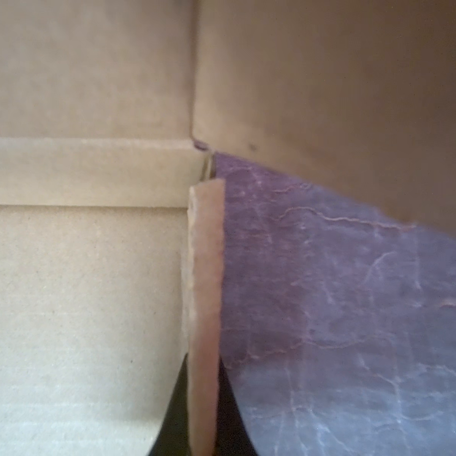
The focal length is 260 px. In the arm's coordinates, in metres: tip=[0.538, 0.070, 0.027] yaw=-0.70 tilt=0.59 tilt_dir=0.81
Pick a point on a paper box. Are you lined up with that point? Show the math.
Paper box: pixel (69, 274)
Where the gripper would land: (198, 360)
Gap right in the image ≈ -0.051 m
Gap up in the image ≈ 0.031 m
Image right, in the arm's axes = (cos(yaw), sin(yaw)) = (cos(-0.70), sin(-0.70)) = (0.765, -0.644)
Image up, in the arm's axes = (-sin(yaw), cos(yaw)) = (0.644, 0.765)
Move = gap right × image right + gap up × image up = -0.051 × (0.765, -0.644) + 0.031 × (0.644, 0.765) = (-0.019, 0.057) m
Target = tip + move = (0.538, 0.070) + (-0.019, 0.057) = (0.519, 0.127) m
Length of the move = √((-0.019)² + 0.057²) = 0.060 m
Lined up (within 0.02 m)? 0.060 ≥ 0.02, so no
